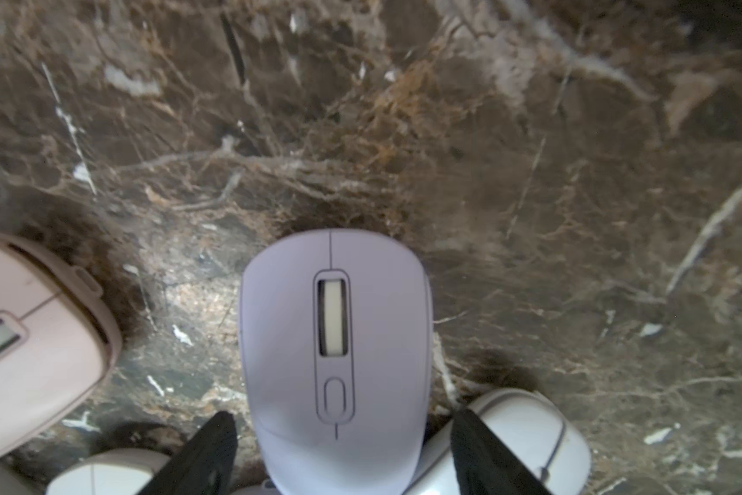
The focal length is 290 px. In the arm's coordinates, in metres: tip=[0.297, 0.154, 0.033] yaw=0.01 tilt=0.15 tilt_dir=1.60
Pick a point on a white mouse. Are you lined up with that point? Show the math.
White mouse: at (335, 303)
Going straight down, the gripper lands at: (345, 426)
Error right in the image ≈ -0.004 m
Error up in the image ≈ 0.041 m
Image right, in the arm's axes = (cos(yaw), sin(yaw)) = (cos(0.01), sin(0.01)) = (1.000, 0.010)
Image up, in the arm's axes = (-sin(yaw), cos(yaw)) = (-0.010, 1.000)
Move = error right × image right + error up × image up = -0.004 × (1.000, 0.010) + 0.041 × (-0.010, 1.000) = (-0.004, 0.041) m
Target = tip + move = (0.297, 0.154) + (-0.004, 0.041) = (0.293, 0.195) m
Distance to move = √((-0.004)² + 0.041²) = 0.041 m
Lined up (within 0.02 m)? 0.041 ≥ 0.02, so no
